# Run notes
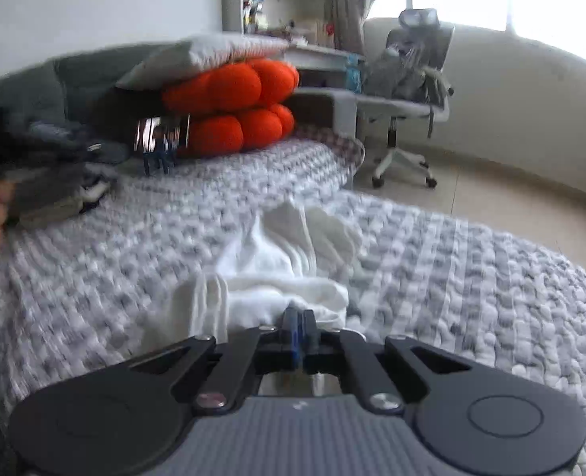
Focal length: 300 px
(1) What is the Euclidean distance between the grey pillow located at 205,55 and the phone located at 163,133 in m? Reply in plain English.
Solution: The distance from the grey pillow located at 205,55 to the phone located at 163,133 is 0.206 m.
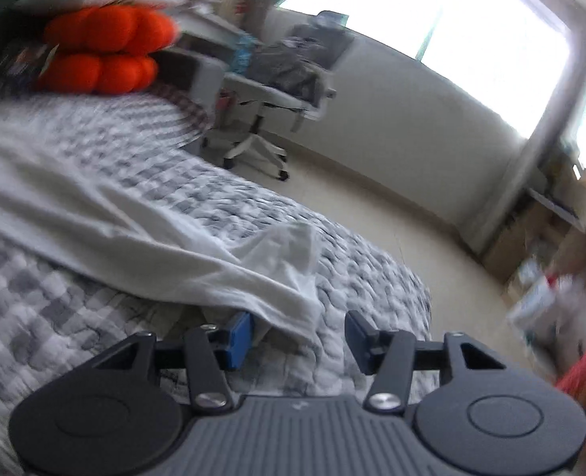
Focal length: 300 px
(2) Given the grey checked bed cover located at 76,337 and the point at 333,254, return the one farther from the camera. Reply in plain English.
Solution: Out of the grey checked bed cover located at 76,337 and the point at 333,254, the one further from the camera is the point at 333,254.
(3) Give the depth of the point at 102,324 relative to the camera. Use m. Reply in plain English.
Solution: The point at 102,324 appears at a camera distance of 0.128 m.
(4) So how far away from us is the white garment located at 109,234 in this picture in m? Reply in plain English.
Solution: Seen from the camera, the white garment located at 109,234 lies at a depth of 0.138 m.
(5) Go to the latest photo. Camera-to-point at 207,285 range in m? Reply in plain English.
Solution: The point at 207,285 appears at a camera distance of 0.142 m.
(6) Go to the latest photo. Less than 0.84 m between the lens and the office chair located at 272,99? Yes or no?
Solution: No.
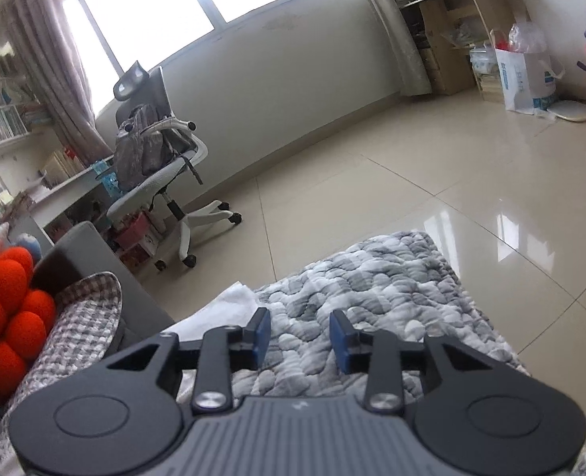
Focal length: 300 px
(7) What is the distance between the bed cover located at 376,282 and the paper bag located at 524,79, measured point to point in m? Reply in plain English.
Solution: The vector from the bed cover located at 376,282 to the paper bag located at 524,79 has a length of 1.385 m.
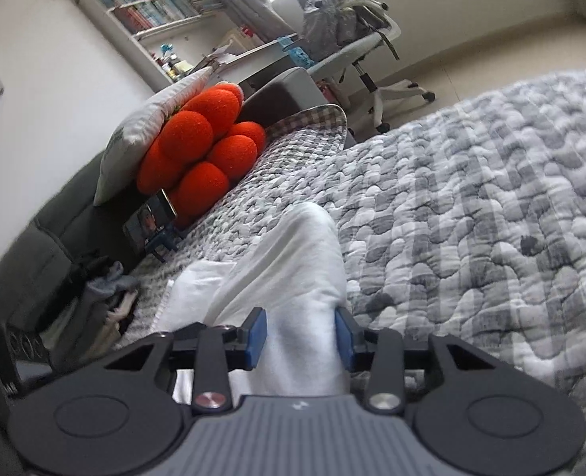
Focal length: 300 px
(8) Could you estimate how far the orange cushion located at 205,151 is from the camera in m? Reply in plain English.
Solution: The estimated depth of the orange cushion located at 205,151 from the camera is 0.652 m.
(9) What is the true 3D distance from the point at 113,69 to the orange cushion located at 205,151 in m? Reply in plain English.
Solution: Measured in 3D, the distance from the point at 113,69 to the orange cushion located at 205,151 is 1.101 m.
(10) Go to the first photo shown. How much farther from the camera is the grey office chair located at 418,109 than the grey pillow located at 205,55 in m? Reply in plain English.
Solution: From the viewpoint, the grey office chair located at 418,109 is farther than the grey pillow located at 205,55 by approximately 0.710 m.
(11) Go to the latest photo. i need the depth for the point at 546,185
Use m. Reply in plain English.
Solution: The camera's distance to the point at 546,185 comes out to 0.116 m.
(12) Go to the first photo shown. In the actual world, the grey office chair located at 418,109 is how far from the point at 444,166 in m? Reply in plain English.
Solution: Measured in 3D, the distance from the grey office chair located at 418,109 to the point at 444,166 is 0.707 m.
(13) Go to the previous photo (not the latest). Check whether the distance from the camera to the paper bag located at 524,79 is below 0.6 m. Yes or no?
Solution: No.
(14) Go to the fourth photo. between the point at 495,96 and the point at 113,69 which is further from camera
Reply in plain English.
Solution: Checking the point at 495,96 against the point at 113,69, the farther from the camera turns out to be the point at 113,69.
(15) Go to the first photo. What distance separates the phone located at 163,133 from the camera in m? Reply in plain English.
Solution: The phone located at 163,133 lies at roughly 0.593 m from the camera.
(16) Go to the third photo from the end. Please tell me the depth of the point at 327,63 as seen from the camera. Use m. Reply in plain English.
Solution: The point at 327,63 is at a depth of 1.459 m.
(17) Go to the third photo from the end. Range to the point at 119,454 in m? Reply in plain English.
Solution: The camera sees the point at 119,454 at a depth of 0.036 m.
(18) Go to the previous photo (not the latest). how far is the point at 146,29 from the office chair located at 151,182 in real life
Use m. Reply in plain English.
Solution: Between the office chair located at 151,182 and the point at 146,29, the distance is 1.338 m.
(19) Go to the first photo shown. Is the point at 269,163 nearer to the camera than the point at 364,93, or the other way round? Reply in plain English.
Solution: Checking the point at 364,93 against the point at 269,163, the one with less depth is the point at 269,163.
